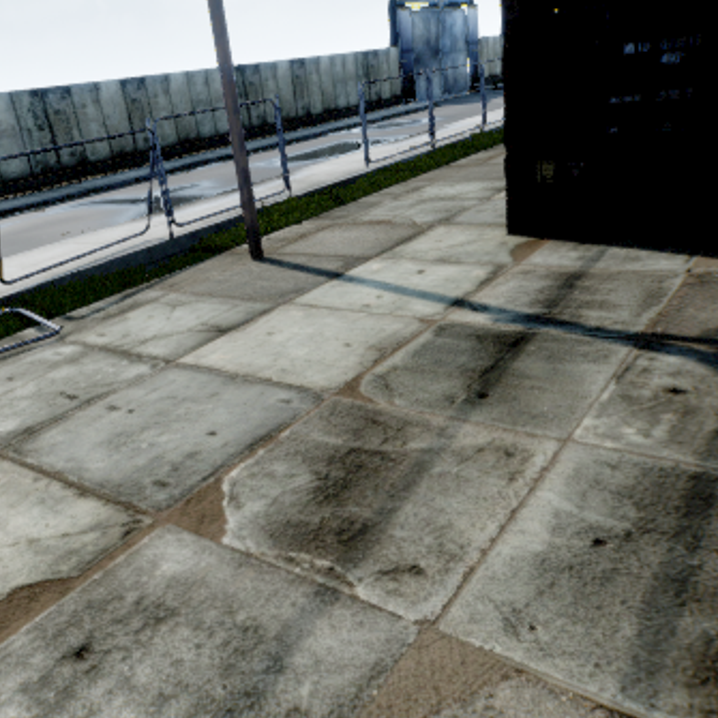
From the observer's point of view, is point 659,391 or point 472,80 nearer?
point 659,391

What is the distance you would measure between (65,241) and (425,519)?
1254 cm

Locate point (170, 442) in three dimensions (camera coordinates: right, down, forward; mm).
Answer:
(-1505, 662, 5315)

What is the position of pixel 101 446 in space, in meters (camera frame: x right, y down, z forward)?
(-2.08, 0.71, 5.36)

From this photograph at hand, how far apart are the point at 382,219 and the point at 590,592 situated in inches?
378

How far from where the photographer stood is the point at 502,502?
4205 mm

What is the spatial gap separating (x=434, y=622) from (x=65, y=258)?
1133 cm

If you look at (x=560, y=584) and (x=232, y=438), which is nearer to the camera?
(x=560, y=584)

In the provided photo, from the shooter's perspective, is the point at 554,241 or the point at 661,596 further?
the point at 554,241

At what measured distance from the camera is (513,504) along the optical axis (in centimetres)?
417

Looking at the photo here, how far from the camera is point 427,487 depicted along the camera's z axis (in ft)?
14.5

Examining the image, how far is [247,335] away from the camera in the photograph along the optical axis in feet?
24.4

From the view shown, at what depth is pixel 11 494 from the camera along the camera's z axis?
4.81 metres

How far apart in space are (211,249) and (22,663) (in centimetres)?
948

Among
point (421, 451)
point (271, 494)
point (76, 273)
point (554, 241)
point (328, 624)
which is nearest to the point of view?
point (328, 624)

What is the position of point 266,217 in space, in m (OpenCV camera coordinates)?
(-1.88, -2.82, 13.60)

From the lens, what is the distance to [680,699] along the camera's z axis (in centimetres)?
287

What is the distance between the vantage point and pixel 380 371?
6177 millimetres

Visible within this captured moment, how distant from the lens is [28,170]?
24139 mm

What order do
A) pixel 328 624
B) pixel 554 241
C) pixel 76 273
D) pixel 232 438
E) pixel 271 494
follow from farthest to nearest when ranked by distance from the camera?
pixel 76 273
pixel 554 241
pixel 232 438
pixel 271 494
pixel 328 624

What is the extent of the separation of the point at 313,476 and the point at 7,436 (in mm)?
2940

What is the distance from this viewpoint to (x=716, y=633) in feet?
10.4

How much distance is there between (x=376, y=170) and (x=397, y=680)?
1693cm
